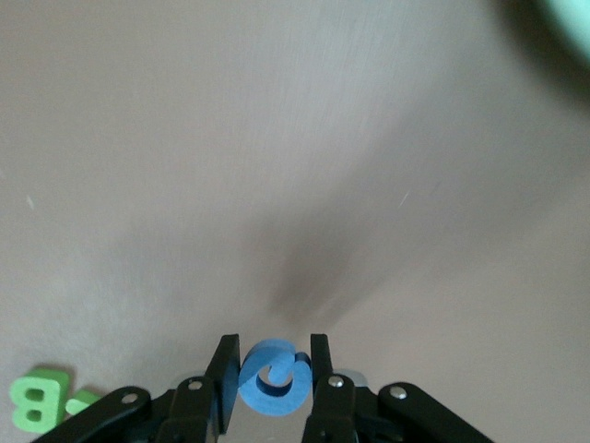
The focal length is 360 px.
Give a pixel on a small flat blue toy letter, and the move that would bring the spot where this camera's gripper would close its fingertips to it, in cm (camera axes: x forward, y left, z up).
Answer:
[273,378], offset (-1.7, -0.1, -0.5)

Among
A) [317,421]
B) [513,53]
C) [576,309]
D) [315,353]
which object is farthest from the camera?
[576,309]

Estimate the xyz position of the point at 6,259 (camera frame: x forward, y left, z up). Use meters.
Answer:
(0.187, 0.154, -0.019)

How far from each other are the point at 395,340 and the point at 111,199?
0.174 m

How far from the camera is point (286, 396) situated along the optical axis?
14.7 centimetres

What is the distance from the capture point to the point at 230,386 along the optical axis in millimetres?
137

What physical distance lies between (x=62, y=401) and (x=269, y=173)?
0.168 metres

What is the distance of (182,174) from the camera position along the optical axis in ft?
0.610

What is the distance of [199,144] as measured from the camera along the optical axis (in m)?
0.184

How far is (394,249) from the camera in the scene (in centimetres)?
19.7

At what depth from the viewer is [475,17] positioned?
0.182 meters

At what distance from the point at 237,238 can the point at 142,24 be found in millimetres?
117

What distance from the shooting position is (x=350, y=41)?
182mm

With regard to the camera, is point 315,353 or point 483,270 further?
point 483,270

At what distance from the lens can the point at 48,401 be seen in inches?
7.46

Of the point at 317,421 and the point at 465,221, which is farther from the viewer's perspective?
the point at 465,221

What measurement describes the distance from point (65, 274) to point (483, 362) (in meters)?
0.242

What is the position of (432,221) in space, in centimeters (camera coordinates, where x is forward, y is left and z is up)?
(19.6, -7.5, 0.1)
